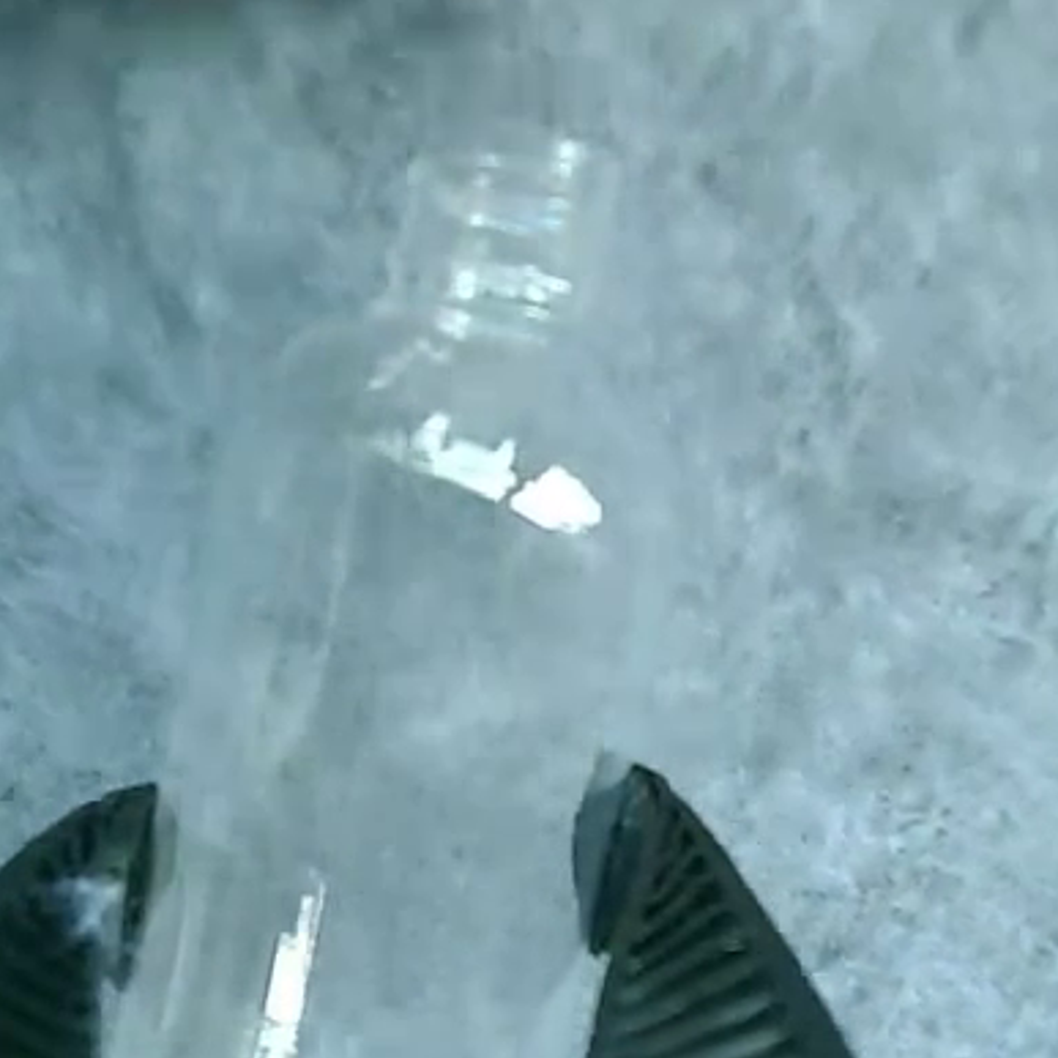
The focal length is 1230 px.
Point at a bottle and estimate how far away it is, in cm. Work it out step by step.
Position in the image: (359, 944)
Edges: (192, 661), (600, 729)
Size in the image = √((600 - 192)² + (729 - 661)²) = 414 px
Actual size ≈ 4.6 cm
Depth = focal length · actual size / size in the image = 1230 · 4.6 / 414 = 13.7 cm
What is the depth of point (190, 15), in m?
0.124
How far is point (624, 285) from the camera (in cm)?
13.4
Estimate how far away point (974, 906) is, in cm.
15.6
